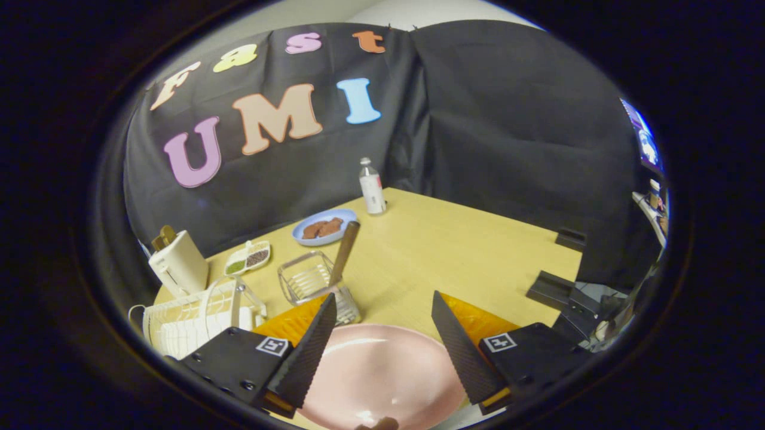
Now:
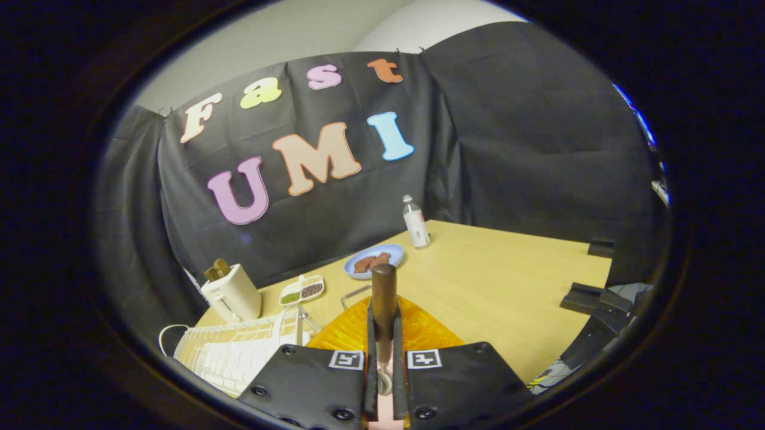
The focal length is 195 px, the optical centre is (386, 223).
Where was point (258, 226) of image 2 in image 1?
[208, 189]
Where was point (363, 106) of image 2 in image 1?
[336, 71]
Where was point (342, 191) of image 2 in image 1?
[298, 152]
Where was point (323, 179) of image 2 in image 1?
[279, 138]
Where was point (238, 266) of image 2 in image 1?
[184, 233]
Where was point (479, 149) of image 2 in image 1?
[449, 124]
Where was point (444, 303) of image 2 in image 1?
[395, 277]
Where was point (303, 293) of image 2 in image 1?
[249, 261]
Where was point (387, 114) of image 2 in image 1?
[359, 80]
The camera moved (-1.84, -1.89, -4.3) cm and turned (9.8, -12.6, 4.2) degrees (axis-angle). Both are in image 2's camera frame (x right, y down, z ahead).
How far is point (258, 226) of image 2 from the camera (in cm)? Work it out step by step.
In image 1: (208, 189)
Lens distortion: too large to triangulate
Estimated depth ≈ 74.8 cm
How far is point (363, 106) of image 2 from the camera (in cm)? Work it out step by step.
In image 1: (336, 71)
Lens distortion: too large to triangulate
Estimated depth ≈ 83.4 cm
